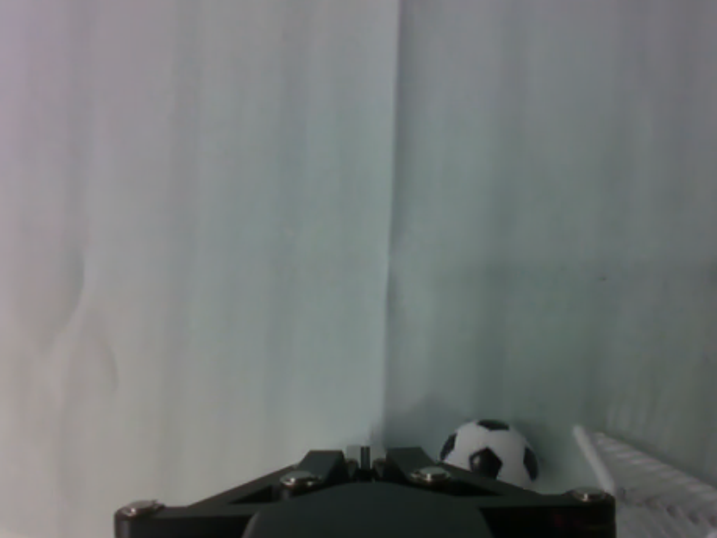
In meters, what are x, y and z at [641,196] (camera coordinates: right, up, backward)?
(0.098, 0.025, -0.243)

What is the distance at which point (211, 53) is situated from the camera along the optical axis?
0.255m

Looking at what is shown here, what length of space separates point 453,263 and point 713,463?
0.116m

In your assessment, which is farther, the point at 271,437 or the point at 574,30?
the point at 271,437

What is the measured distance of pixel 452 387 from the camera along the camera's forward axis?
256 millimetres

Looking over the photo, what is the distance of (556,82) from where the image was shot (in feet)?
0.795

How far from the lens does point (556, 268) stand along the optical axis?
0.248 metres

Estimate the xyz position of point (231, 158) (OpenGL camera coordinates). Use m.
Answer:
(-0.046, 0.040, -0.258)

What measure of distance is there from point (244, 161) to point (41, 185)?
7.7 centimetres

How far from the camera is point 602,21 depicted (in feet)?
0.785

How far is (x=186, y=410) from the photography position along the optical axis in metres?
0.268

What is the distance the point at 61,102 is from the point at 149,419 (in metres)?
0.122

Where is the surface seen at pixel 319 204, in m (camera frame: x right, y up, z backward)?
(-0.014, 0.023, -0.255)

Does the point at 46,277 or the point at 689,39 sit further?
the point at 46,277

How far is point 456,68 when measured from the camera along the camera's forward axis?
9.68 inches

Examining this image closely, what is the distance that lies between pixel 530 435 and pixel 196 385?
0.409 feet

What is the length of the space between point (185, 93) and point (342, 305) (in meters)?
0.096

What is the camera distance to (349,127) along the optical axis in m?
0.252

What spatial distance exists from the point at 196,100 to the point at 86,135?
4.3 centimetres

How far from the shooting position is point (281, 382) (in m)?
0.263

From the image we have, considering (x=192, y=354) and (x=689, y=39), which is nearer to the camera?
(x=689, y=39)
